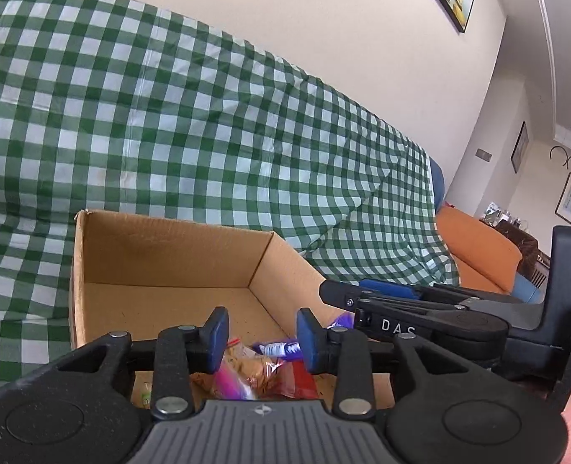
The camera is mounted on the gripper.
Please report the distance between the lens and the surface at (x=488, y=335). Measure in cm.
12.6 centimetres

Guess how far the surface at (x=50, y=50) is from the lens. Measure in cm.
34.4 centimetres

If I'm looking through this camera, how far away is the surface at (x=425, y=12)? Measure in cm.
102.4 centimetres

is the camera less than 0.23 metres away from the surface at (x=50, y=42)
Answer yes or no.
no

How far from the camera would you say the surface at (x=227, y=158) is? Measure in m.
0.628 metres

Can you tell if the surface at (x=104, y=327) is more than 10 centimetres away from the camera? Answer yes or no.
yes

